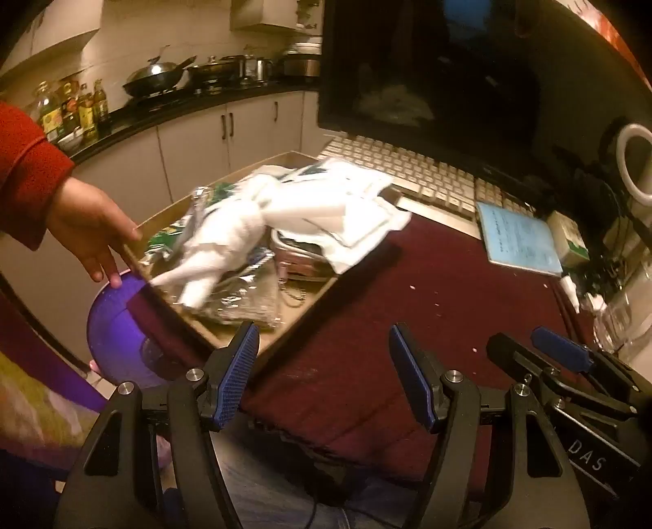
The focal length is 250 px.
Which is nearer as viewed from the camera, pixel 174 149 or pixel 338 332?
pixel 338 332

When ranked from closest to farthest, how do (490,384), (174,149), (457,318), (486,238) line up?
1. (490,384)
2. (457,318)
3. (486,238)
4. (174,149)

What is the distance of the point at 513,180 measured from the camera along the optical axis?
1.125 feet

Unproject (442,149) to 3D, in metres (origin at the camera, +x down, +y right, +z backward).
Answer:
(-0.211, 0.214, -0.380)

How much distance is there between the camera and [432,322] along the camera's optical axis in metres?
0.219

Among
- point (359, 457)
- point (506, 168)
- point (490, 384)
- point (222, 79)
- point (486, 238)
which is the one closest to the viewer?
point (359, 457)

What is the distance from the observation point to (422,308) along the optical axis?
230mm

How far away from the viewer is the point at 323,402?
159 millimetres

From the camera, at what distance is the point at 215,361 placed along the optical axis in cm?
8.2

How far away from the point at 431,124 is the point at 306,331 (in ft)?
1.298

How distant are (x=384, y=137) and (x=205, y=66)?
124.9cm

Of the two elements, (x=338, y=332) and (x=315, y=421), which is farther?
(x=338, y=332)

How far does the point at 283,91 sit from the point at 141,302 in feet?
4.994

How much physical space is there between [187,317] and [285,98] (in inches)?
62.44

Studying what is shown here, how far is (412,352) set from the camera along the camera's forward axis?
0.301 feet

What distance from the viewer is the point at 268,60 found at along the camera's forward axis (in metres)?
1.374

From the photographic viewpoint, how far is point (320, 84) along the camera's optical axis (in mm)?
387

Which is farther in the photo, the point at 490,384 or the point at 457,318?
the point at 457,318

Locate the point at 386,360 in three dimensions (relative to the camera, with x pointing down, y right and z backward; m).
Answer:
(0.075, 0.050, -0.188)

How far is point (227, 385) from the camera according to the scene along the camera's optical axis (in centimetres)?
7.4

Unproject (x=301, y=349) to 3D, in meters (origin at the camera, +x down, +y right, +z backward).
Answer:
(0.064, -0.017, -0.189)

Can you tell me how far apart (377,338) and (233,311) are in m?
0.119

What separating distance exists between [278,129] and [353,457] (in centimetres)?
163.7
